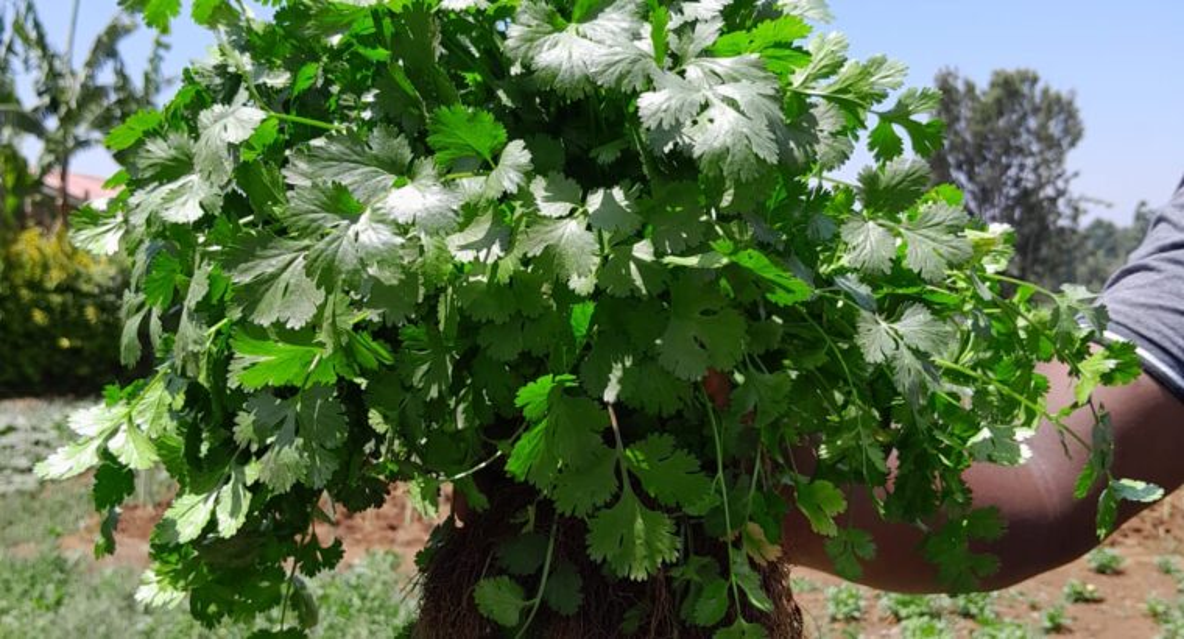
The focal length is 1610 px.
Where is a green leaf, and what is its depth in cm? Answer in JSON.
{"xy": [352, 162], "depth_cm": 75.2}
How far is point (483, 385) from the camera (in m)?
0.806
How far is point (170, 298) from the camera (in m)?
0.845
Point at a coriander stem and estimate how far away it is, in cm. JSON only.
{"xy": [722, 494], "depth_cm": 83.7}
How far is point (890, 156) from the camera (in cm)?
86.2
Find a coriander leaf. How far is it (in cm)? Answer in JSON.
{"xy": [278, 363], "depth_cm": 76.7}
